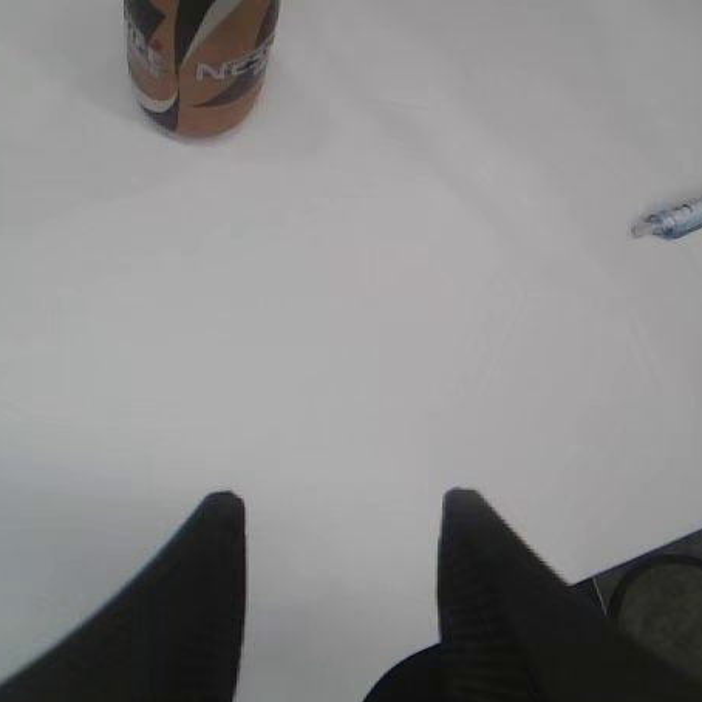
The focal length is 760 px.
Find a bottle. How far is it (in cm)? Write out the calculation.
Position in the image: (197, 53)
Opposite edges: (130, 68), (265, 68)
Size in the image = 265 - 130 = 135 px
Actual size: about 5.3 cm
Depth = focal length * actual size / size in the image = 760 * 5.3 / 135 = 29.8 cm
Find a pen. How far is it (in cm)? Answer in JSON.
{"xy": [674, 223], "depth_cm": 38.2}
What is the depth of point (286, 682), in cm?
31.3
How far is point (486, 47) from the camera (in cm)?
38.6
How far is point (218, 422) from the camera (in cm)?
32.3
